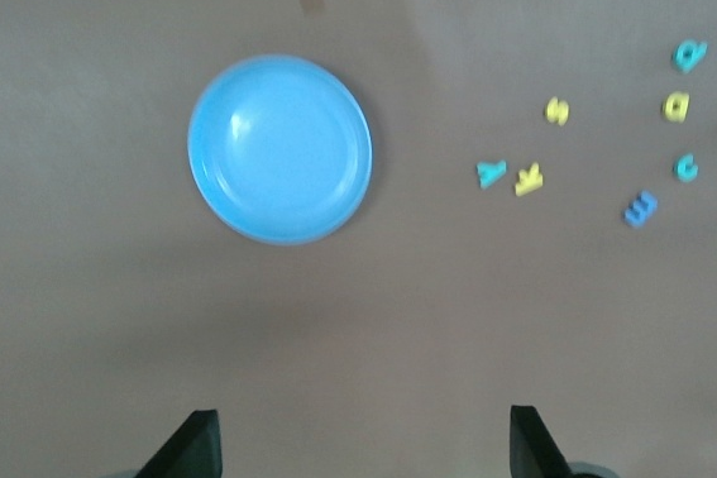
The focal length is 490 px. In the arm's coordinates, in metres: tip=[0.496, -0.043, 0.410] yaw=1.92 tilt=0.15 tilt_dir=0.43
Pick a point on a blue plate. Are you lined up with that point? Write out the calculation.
Blue plate: pixel (278, 149)
Where the gripper would land: (384, 200)
Gap right in the image ≈ -0.116 m
Gap up in the image ≈ 0.061 m
Image right, in the arm's axes = (cos(yaw), sin(yaw)) = (cos(1.92), sin(1.92)) = (-0.342, 0.940)
Image up, in the arm's axes = (-sin(yaw), cos(yaw)) = (-0.940, -0.342)
Move = gap right × image right + gap up × image up = -0.116 × (-0.342, 0.940) + 0.061 × (-0.940, -0.342) = (-0.018, -0.130) m
Target = tip + move = (0.496, -0.043) + (-0.018, -0.130) = (0.478, -0.173) m
Length of the move = √((-0.018)² + (-0.130)²) = 0.131 m
Lined up (within 0.02 m)? 0.131 ≥ 0.02, so no
